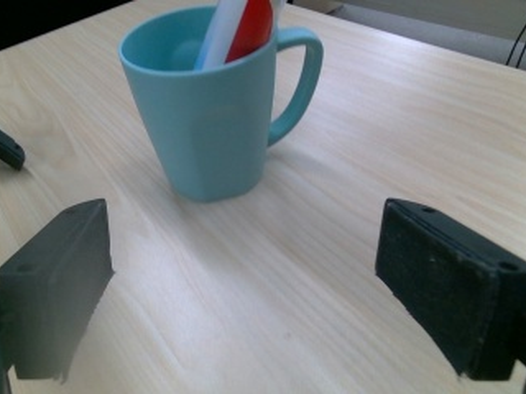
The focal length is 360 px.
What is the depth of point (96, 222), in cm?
8.8
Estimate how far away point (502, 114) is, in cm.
27.4
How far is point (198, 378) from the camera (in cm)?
17.0
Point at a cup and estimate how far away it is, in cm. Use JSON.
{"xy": [206, 109], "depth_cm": 18.2}
